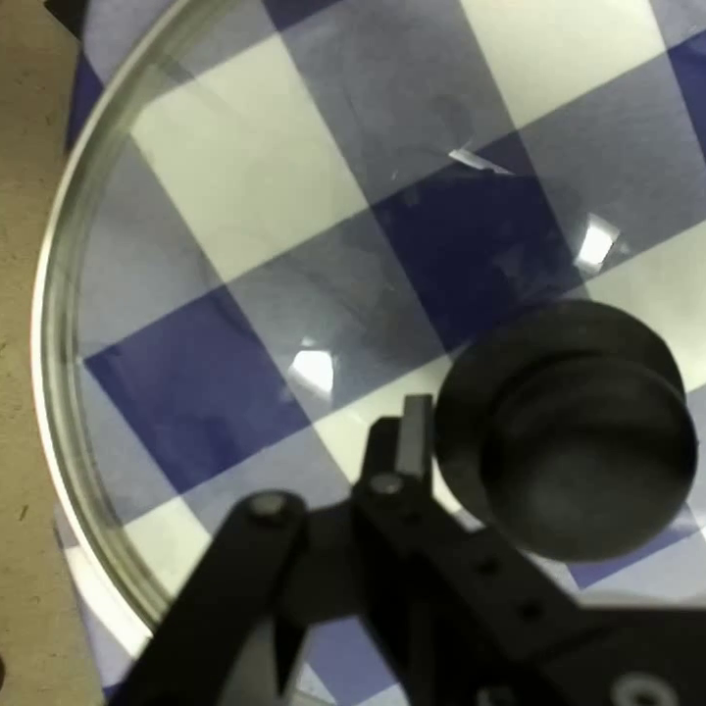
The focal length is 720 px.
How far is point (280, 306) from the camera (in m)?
0.184
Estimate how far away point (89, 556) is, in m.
0.193
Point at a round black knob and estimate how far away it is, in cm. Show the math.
Pixel: (565, 428)
Endpoints: (513, 323), (622, 553)
Apparent size = √((622 − 513)² + (553 − 323)²) = 255 px
Actual size ≈ 5.5 cm
Distance from the camera = focal length × actual size / apparent size = 720 × 5.5 / 255 = 15.5 cm
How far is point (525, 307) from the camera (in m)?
0.192
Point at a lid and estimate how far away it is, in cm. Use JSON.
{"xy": [373, 173], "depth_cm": 17.6}
